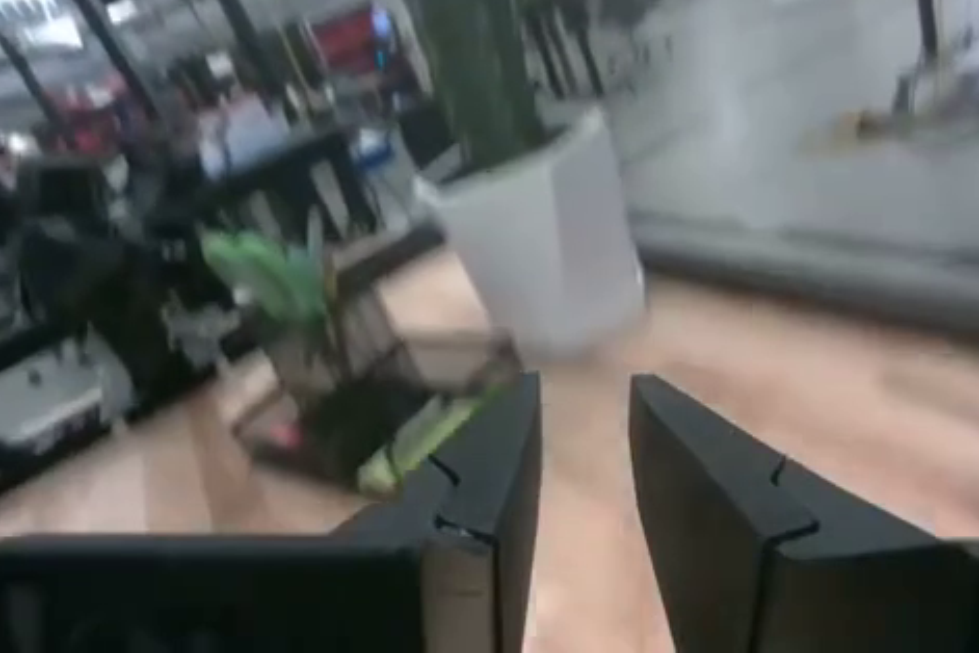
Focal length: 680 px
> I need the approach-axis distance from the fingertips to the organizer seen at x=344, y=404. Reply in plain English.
Counting only the direction the gripper points, the organizer seen at x=344, y=404 is ahead of the jaw tips by 30.5 centimeters.
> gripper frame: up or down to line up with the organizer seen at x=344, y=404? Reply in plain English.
For pointing at the organizer seen at x=344, y=404, the required vertical shift in the gripper's frame is down.
